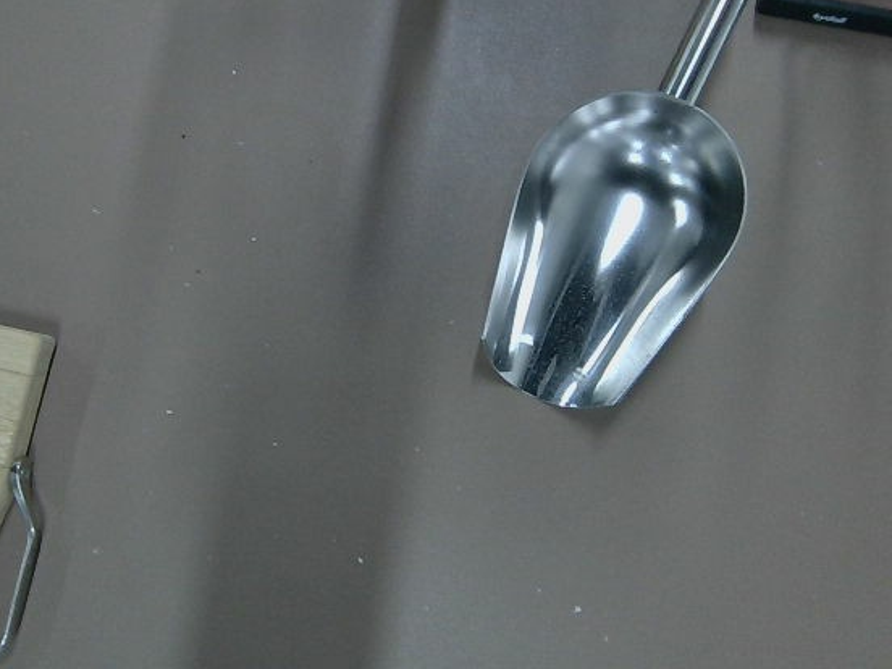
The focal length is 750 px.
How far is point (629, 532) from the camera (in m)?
0.353
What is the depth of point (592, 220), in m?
0.350
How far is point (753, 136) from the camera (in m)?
0.378
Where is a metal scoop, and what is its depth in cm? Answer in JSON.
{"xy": [627, 212], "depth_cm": 34.8}
